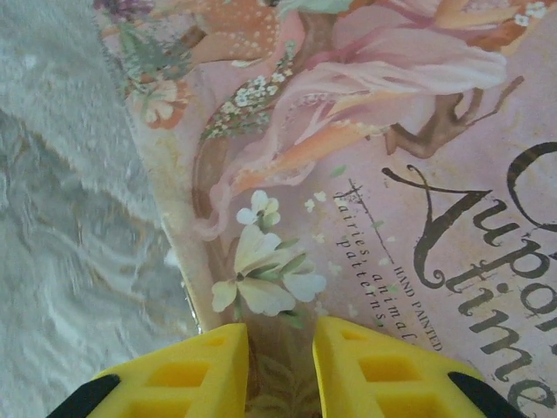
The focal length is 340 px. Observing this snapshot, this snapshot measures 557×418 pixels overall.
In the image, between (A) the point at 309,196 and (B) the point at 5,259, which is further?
(B) the point at 5,259

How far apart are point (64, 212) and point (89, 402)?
0.18 metres

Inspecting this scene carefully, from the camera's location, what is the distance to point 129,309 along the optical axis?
188 millimetres

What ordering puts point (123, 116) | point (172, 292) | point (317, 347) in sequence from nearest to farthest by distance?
point (317, 347)
point (172, 292)
point (123, 116)

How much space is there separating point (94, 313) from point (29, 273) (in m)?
0.05

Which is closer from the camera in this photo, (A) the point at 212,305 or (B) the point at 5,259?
(A) the point at 212,305

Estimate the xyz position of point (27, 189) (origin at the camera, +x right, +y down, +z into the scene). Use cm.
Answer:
(-15.9, -1.2, 21.2)

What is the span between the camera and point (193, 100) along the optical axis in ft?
0.40

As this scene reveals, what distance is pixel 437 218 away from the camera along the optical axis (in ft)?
0.32

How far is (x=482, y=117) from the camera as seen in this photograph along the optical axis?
0.335ft

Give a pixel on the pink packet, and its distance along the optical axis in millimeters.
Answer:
(365, 174), 104 millimeters

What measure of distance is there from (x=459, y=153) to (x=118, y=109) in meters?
0.20

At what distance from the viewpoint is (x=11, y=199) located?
21.2 centimetres

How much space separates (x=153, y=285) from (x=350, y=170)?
0.14m

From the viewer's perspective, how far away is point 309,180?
10.6 cm

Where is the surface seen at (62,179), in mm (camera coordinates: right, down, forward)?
(-136, -18, 210)

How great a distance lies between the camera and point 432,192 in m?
0.10

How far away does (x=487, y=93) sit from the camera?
0.337ft
